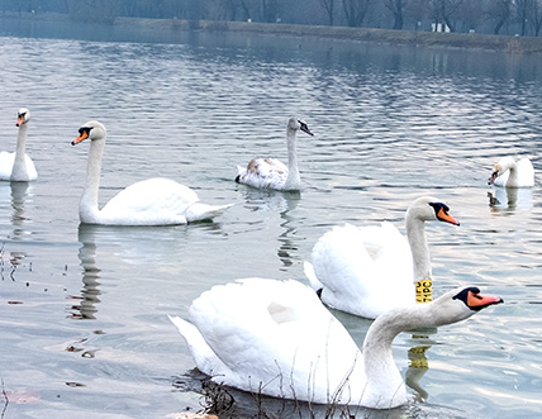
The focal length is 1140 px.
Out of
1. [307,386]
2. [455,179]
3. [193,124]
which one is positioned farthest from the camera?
[193,124]

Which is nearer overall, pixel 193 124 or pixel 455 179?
pixel 455 179

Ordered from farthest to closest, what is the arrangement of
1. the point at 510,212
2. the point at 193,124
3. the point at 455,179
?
the point at 193,124 → the point at 455,179 → the point at 510,212

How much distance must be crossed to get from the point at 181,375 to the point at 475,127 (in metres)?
24.5

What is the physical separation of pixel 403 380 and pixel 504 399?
0.75 meters

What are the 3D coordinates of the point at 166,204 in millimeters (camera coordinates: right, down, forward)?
(-1357, -65, 14735)

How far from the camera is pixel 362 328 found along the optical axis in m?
10.8

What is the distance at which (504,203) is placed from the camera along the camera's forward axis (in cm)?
1876

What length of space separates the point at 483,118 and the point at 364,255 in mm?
25253

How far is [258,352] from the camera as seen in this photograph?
318 inches

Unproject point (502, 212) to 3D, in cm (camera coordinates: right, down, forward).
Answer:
(355, 3, 1798)

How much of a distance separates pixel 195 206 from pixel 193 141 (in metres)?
9.79

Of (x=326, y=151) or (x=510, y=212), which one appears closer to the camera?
(x=510, y=212)

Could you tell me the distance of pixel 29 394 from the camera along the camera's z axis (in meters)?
7.85

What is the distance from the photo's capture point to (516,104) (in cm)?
4205

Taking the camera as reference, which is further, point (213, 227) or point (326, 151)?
point (326, 151)

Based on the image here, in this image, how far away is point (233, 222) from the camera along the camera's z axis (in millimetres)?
15893

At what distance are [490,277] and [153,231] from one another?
435 cm

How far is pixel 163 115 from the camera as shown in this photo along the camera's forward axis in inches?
1177

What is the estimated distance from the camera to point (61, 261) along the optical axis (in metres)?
12.5

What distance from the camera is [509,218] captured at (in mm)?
17434

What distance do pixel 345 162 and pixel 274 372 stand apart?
14.9 meters

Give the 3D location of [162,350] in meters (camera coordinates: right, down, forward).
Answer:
(-0.89, 1.15, 9.36)
